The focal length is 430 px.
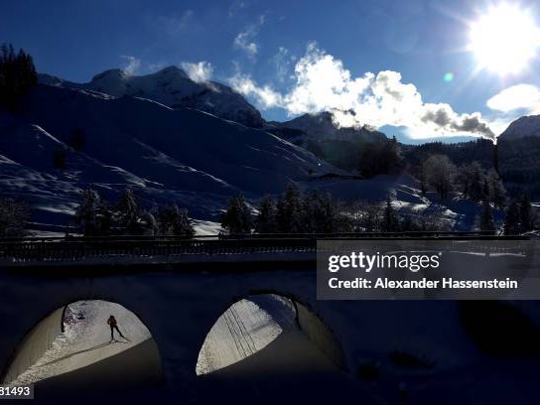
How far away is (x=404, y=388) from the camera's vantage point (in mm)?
17964

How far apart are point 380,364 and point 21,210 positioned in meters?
55.8

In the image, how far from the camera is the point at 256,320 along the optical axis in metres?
31.4

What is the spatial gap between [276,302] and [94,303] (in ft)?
53.8

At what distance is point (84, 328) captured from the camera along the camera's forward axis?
30056mm

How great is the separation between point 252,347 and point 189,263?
7.16 m

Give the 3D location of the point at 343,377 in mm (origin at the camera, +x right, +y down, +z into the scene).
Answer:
(3437, 8157, 20065)

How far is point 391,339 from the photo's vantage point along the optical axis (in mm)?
21018

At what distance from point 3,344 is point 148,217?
36.0m

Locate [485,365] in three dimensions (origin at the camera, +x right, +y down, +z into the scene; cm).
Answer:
(1034, 783, 2079)

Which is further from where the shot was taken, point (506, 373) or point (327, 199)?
point (327, 199)

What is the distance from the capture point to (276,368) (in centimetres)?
2152

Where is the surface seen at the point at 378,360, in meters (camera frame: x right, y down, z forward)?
(5.11, 7.46, 20.33)

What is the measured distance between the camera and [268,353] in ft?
77.5

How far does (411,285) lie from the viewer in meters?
22.9

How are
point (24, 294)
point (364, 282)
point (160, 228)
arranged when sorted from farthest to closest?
1. point (160, 228)
2. point (364, 282)
3. point (24, 294)

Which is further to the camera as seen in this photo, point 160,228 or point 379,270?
point 160,228

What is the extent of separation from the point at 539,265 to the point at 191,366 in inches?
791

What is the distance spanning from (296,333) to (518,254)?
45.8ft

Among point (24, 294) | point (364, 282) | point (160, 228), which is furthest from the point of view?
point (160, 228)

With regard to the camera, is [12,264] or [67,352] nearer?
[12,264]

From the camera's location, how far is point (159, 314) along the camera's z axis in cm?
1977

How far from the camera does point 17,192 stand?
7351cm
